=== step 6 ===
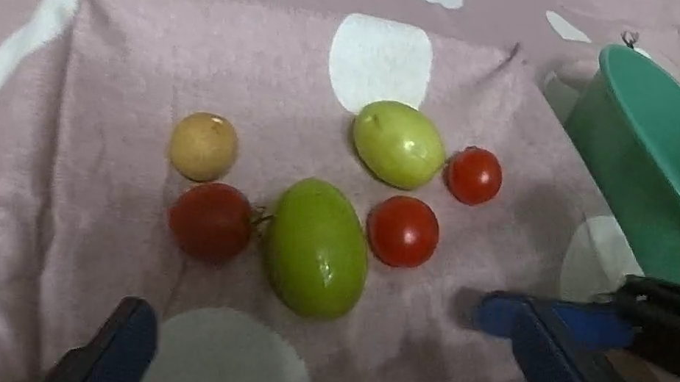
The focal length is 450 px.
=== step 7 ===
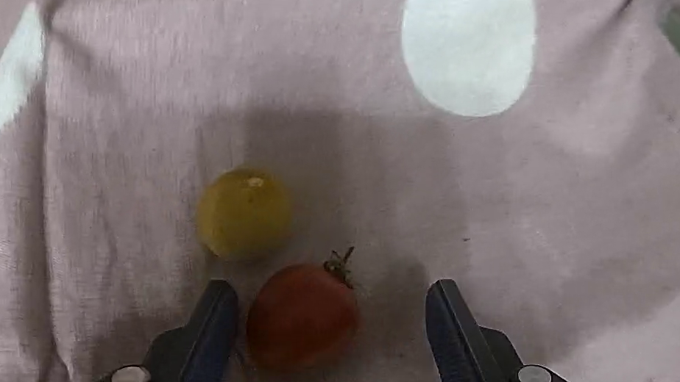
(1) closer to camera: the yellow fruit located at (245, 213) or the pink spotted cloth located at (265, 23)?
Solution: the yellow fruit
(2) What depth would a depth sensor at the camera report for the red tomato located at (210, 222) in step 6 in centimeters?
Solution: 15 cm
